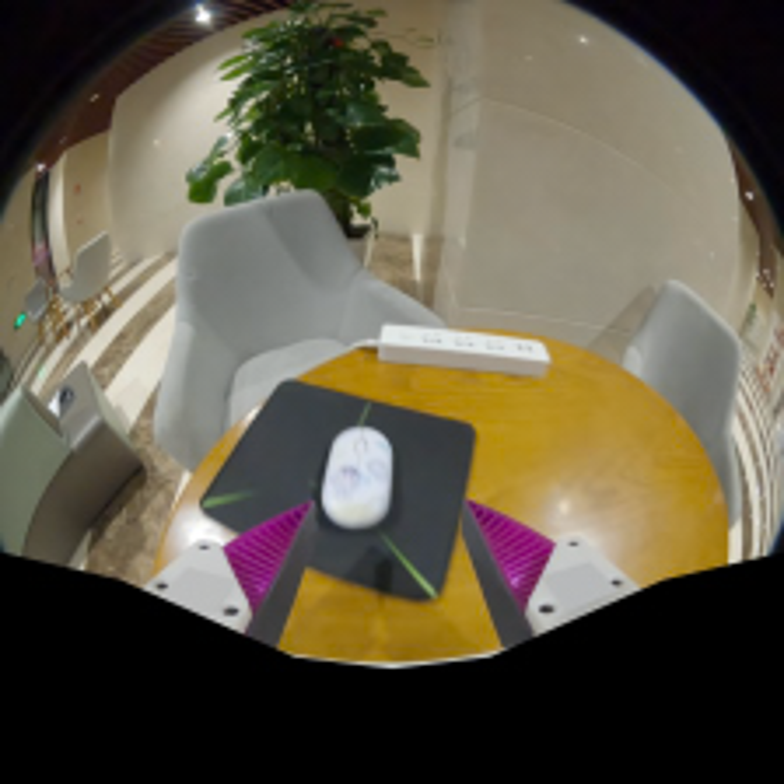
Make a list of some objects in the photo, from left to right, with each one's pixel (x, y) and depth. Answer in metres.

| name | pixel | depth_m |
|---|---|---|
| gray armchair | [271, 292] | 0.829 |
| black mouse pad | [278, 460] | 0.293 |
| white computer mouse | [358, 467] | 0.264 |
| white power strip | [397, 344] | 0.391 |

